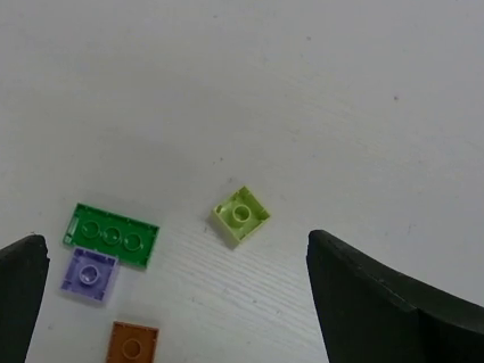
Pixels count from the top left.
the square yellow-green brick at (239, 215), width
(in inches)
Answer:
1.3 in
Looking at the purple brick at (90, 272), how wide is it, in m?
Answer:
0.031 m
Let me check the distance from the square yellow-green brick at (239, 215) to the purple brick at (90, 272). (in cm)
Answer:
11.4 cm
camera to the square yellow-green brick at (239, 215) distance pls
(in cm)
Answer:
33.3 cm
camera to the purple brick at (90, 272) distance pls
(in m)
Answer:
0.310 m
